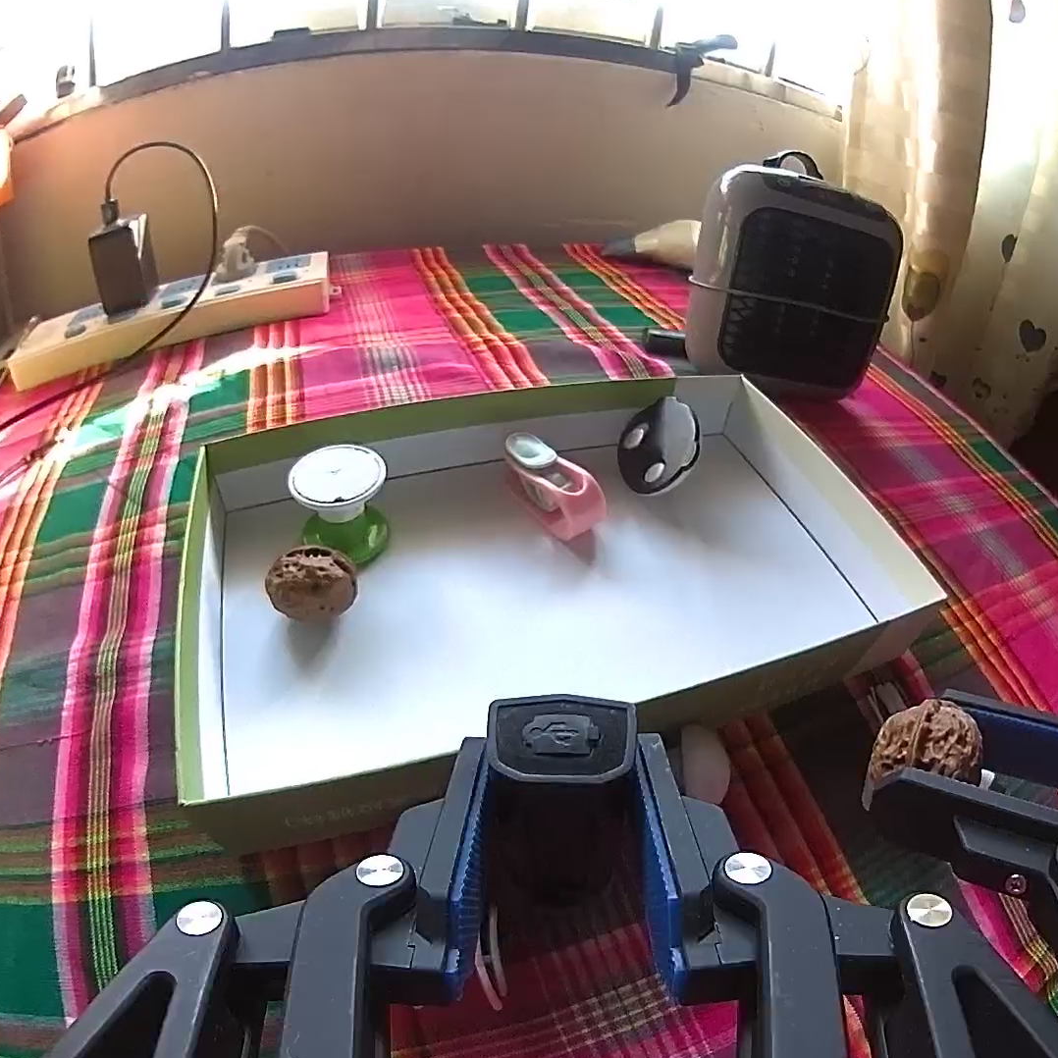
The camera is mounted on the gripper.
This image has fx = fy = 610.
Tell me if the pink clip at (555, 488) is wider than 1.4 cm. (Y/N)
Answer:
Y
